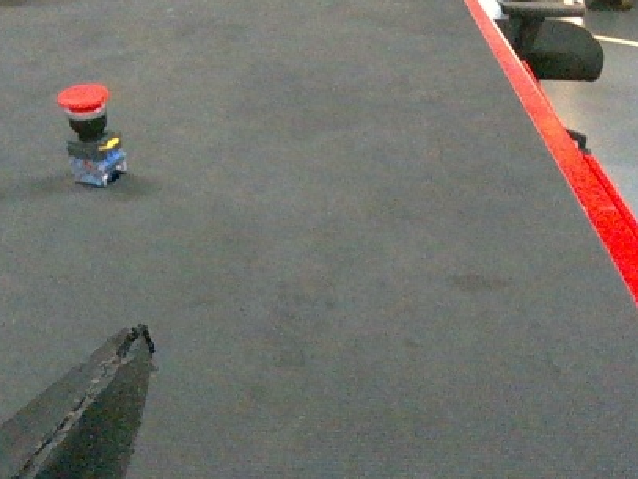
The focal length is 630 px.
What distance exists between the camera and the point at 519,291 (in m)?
0.42

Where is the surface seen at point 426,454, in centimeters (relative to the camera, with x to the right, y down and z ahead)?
(5.4, 10.7, 31.8)

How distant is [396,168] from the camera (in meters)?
0.56

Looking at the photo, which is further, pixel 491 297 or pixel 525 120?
pixel 525 120

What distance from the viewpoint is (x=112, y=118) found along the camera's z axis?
661 millimetres

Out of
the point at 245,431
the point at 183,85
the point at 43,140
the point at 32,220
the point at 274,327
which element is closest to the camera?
the point at 245,431

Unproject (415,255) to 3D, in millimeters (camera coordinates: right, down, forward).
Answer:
(70, 11, 454)

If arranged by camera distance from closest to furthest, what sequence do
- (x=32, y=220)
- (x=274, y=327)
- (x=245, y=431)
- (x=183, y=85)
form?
(x=245, y=431)
(x=274, y=327)
(x=32, y=220)
(x=183, y=85)

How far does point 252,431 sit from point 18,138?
432 millimetres

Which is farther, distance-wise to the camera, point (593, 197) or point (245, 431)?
point (593, 197)

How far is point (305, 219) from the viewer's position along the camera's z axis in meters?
0.49

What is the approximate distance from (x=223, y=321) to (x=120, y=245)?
119mm

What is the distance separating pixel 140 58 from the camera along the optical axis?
825 mm

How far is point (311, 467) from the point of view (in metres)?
0.31

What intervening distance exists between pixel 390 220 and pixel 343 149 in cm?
13.3

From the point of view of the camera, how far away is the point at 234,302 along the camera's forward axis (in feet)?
1.35

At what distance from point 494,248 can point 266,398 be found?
207 millimetres

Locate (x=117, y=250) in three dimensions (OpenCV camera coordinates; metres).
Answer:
(-0.145, 0.007, 0.461)

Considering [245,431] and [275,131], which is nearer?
[245,431]

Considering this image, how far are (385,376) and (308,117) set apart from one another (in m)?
0.37

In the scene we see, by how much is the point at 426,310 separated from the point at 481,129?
30.0cm

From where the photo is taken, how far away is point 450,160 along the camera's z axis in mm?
580

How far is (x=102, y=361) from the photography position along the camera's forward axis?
92 mm
